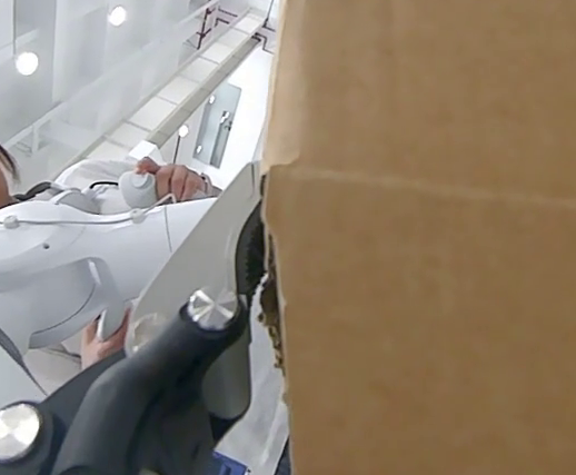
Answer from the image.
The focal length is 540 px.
**Question:** I'd like the distance from the camera to the surface at 367,140.
**Answer:** 7.0 cm

**Question:** Which is nearer in depth, the surface at 98,120 or the surface at 430,323?
**Answer:** The surface at 430,323

**Question:** Quick one: the surface at 432,76 nearer the lens than the surface at 234,2?
**Answer:** Yes

